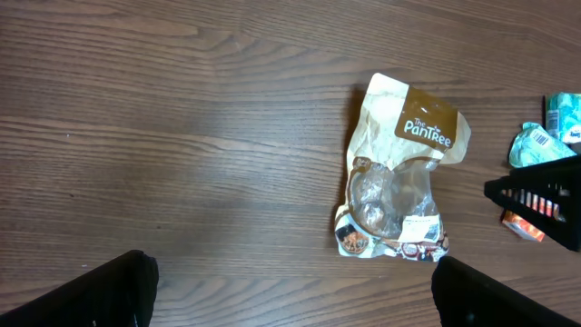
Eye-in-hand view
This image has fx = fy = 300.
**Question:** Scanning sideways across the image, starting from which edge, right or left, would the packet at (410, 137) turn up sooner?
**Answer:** Right

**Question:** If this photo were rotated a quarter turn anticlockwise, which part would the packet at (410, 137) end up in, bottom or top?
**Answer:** Top

